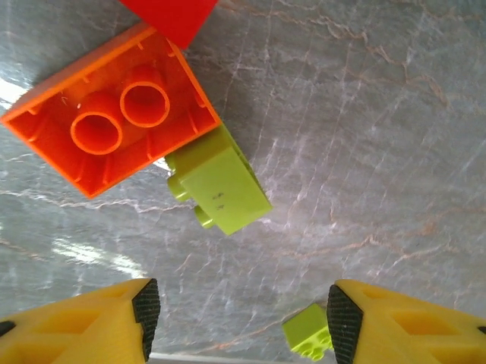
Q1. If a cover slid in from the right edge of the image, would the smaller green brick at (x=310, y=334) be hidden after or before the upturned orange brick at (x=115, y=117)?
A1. before

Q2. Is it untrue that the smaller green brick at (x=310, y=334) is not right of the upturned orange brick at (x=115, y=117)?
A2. yes

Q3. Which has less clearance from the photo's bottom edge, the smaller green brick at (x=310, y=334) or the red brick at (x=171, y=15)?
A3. the smaller green brick

